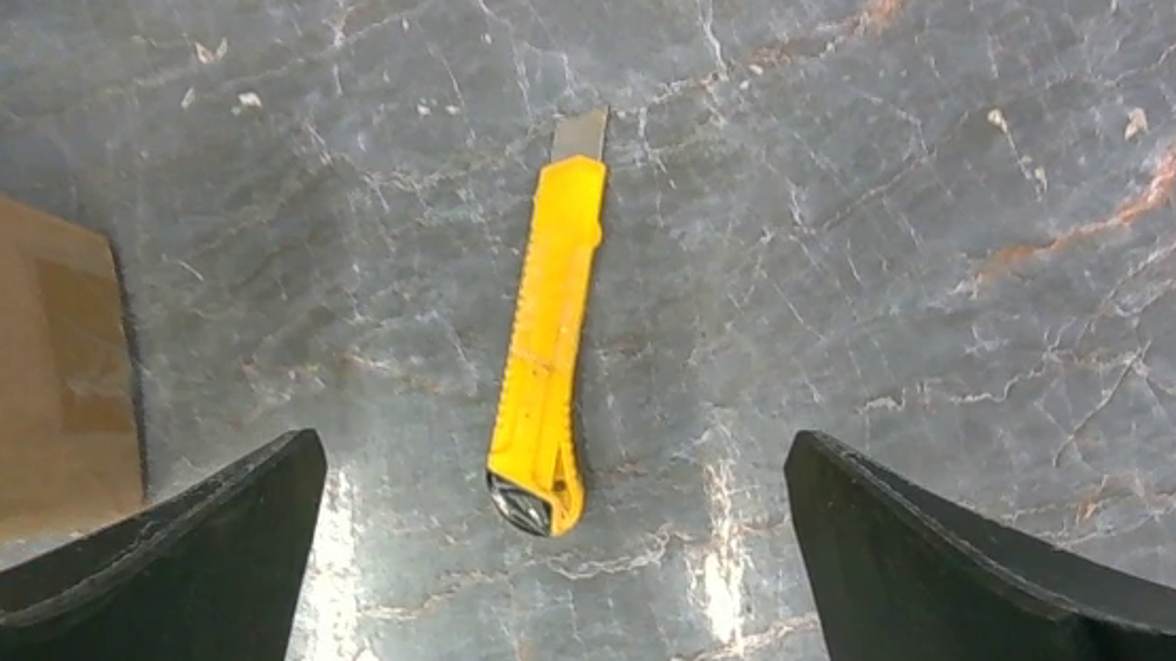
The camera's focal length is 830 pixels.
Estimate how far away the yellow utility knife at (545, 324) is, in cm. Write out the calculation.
Real size ≈ 14.2 cm
Endpoints: (532, 532), (559, 122)
Size in the image = √((559 − 532)² + (532 − 122)²) = 411 px
Depth = focal length × real size / size in the image = 830 × 14.2 / 411 = 28.7 cm
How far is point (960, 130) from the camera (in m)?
0.29
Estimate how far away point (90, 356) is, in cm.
26.6
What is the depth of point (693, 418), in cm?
28.5
